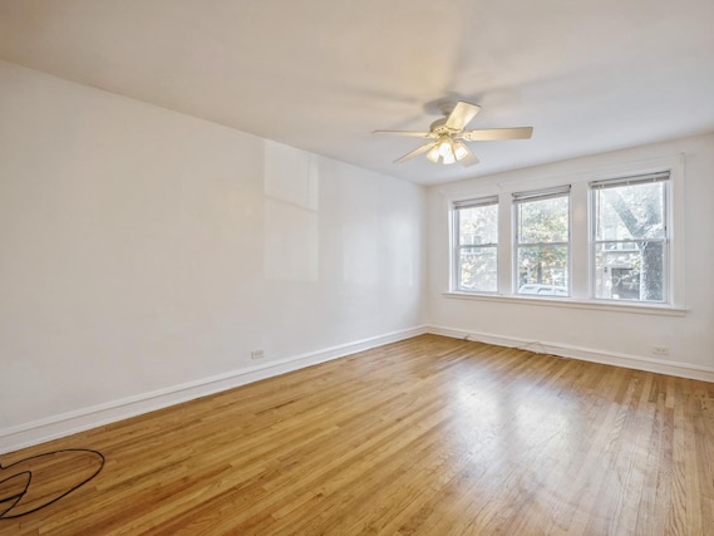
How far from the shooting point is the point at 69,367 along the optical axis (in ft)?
8.28

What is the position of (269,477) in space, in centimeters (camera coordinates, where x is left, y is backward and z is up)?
(50, -196, -122)

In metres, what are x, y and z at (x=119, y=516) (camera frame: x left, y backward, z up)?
(1.16, -1.71, -1.23)

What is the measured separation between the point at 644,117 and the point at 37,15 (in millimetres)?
4430

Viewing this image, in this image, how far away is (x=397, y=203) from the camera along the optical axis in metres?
5.13

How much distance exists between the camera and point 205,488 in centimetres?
189

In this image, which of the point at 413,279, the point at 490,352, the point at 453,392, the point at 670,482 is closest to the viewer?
the point at 670,482

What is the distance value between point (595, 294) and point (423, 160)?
2.73m

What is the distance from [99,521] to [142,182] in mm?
2289

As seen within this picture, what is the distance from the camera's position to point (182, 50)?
7.02 ft

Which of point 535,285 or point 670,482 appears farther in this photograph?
point 535,285

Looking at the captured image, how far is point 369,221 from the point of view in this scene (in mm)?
4703

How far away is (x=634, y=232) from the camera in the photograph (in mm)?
3680

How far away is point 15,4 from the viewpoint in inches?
71.4

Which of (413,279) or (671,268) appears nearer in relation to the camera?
(671,268)

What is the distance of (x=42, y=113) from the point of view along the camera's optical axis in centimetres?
242

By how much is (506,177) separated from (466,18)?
3330 mm

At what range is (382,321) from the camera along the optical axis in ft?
16.1

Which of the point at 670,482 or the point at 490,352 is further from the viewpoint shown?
the point at 490,352

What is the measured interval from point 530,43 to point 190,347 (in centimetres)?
346

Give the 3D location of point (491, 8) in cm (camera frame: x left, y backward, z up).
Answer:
(-70, -167, 134)

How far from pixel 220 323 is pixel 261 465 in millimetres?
1548

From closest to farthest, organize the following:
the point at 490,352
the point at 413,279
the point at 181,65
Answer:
the point at 181,65
the point at 490,352
the point at 413,279
